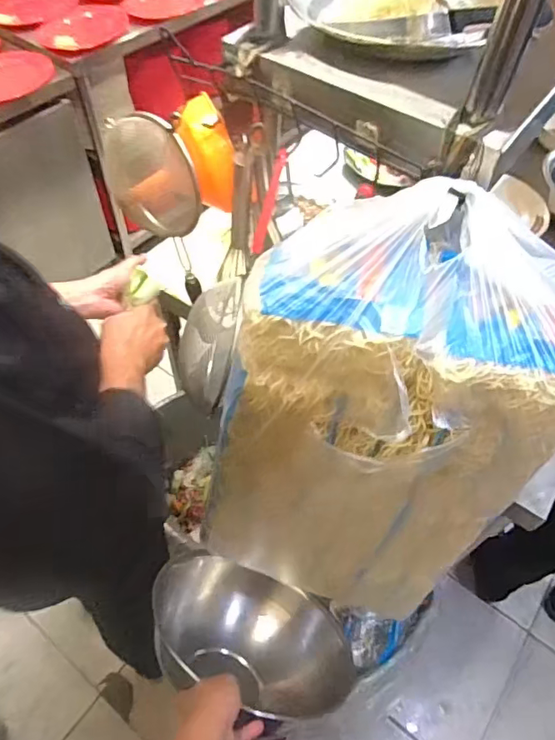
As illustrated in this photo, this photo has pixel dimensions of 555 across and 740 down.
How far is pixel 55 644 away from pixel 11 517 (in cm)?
53.0

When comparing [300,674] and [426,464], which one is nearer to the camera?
[426,464]

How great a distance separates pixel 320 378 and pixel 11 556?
798 millimetres

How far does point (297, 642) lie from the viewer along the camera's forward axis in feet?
2.654

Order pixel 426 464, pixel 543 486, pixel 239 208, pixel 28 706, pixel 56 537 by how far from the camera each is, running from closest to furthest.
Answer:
pixel 426 464 → pixel 239 208 → pixel 543 486 → pixel 56 537 → pixel 28 706

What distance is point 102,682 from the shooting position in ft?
4.364

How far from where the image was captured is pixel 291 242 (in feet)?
1.595

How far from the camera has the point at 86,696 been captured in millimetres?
1304

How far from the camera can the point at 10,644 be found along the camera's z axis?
3.966 ft

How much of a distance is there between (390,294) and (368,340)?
1.73 inches

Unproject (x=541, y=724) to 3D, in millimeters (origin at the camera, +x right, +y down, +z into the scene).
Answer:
(670, 901, 1304)

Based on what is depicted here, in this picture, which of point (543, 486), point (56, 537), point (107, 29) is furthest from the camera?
point (107, 29)

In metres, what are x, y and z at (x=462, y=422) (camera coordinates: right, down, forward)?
(0.180, 0.051, 0.499)

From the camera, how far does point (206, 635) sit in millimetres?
826

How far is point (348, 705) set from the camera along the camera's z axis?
1278 millimetres

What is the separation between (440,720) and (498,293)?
135.1 centimetres

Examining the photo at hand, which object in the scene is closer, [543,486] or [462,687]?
[543,486]

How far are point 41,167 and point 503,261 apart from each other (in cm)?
159.1

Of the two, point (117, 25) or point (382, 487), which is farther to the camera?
point (117, 25)

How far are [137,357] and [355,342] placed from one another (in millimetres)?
283

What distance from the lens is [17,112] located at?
1.437 meters

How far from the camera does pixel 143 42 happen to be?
164.4cm

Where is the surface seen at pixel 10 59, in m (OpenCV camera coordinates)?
(-0.710, -0.825, 1.365)
